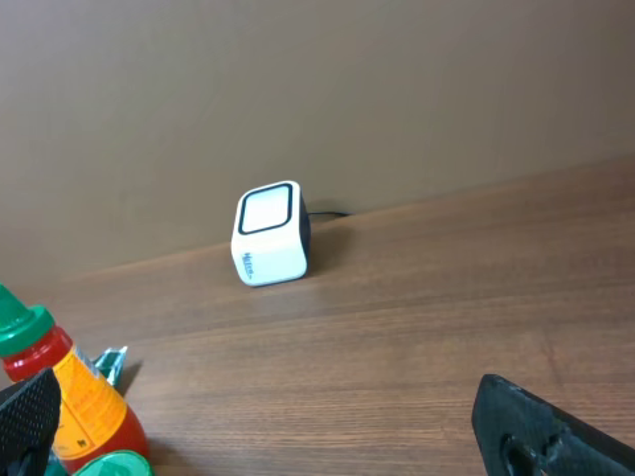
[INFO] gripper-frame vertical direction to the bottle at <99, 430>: down
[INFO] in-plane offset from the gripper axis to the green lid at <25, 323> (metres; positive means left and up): 0.16, -0.10
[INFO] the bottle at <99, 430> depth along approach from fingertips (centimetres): 15
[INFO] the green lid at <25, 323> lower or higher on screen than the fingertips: higher
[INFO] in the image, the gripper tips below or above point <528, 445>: above
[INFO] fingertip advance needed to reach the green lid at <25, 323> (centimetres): 16
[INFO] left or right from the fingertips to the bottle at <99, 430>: left
